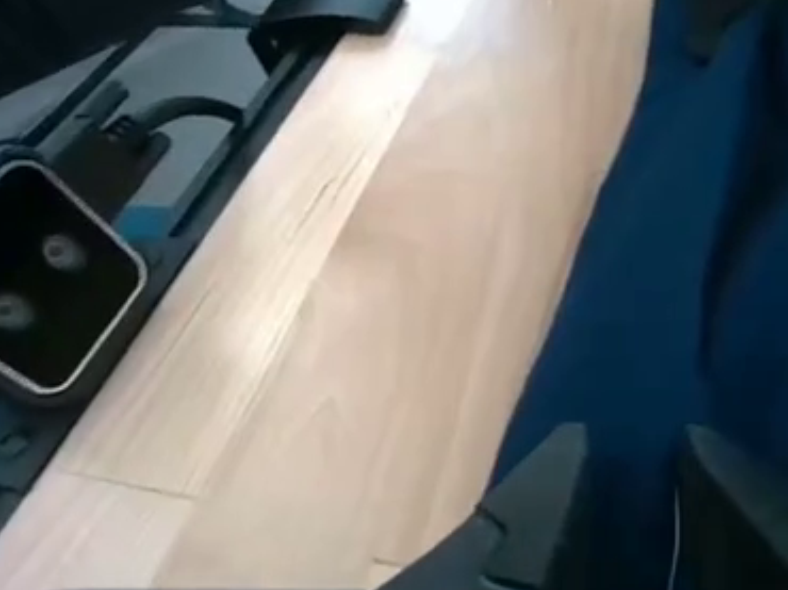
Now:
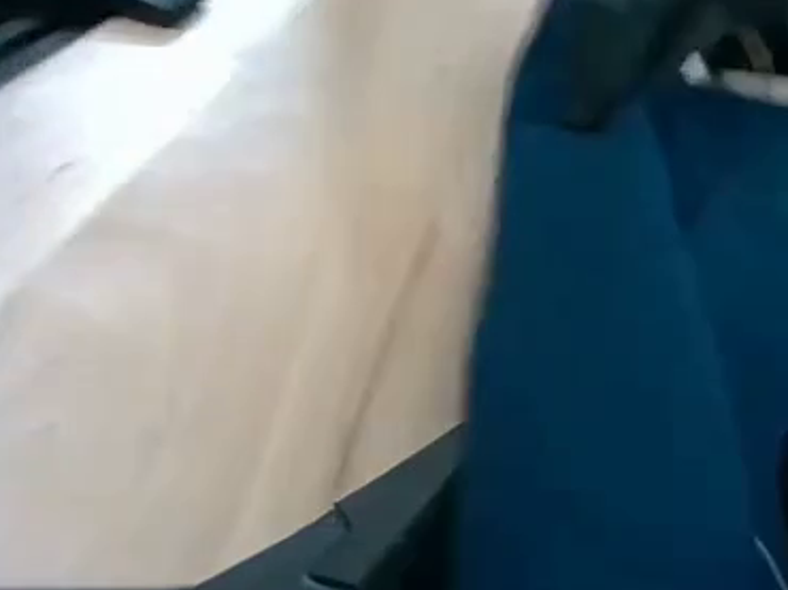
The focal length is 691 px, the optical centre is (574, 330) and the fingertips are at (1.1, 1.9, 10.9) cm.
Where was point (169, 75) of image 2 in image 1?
[383, 82]
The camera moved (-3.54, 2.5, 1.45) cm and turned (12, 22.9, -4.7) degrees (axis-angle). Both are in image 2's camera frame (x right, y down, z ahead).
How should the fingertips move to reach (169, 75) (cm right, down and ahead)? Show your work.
Same point in image 1: (383, 82)
Lens distortion: small
With the camera's turn undone = (383, 82) rotated by (-12, -22.9, 4.7) degrees = (72, 174)
Shift in y = 174 − 75 = 99 px
Pixels from centre = 174 − 330 = -156 px
Depth = (focal length × move down − pixels from centre × move ahead) ÷ shift = (691 × 2.5 − (-156) × 1.45) ÷ 99 = (1727.5 − (-226.2)) ÷ 99 = 1953.7 ÷ 99 = 19.7 cm
Right of the camera ≈ -11.7 cm
Down from the camera ≈ -7.4 cm
Offset = (right, down, depth) − fingertips = (-11.7, -7.4, 19.7) − (1.1, 1.9, 10.9) = (-12.8, -9.3, 8.8) cm
Is that point where the fingertips would close? no
